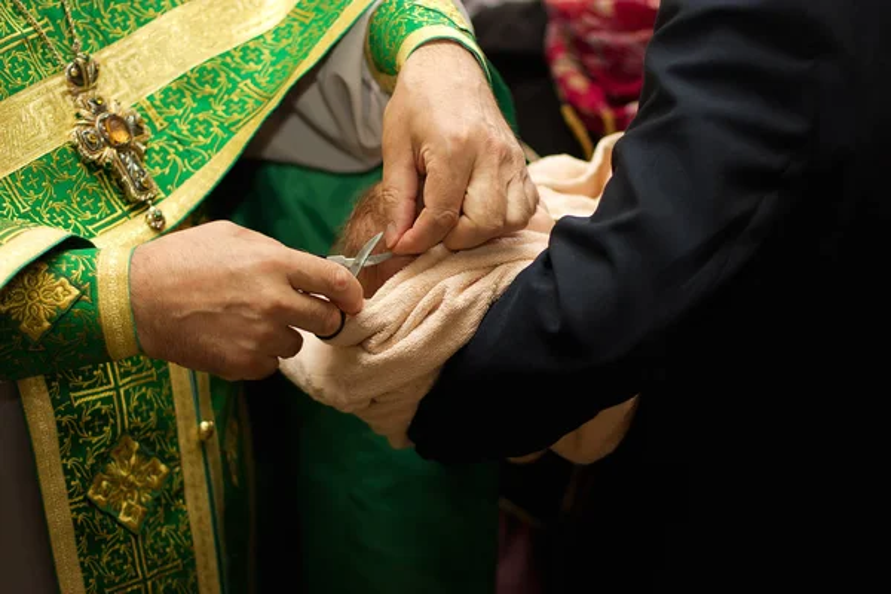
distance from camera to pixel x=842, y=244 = 28.9 in
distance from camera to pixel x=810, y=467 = 32.8 in
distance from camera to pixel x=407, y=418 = 33.5 in
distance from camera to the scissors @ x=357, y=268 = 32.1 in
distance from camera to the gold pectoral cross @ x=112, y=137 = 35.8 in
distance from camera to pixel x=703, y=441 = 34.6 in
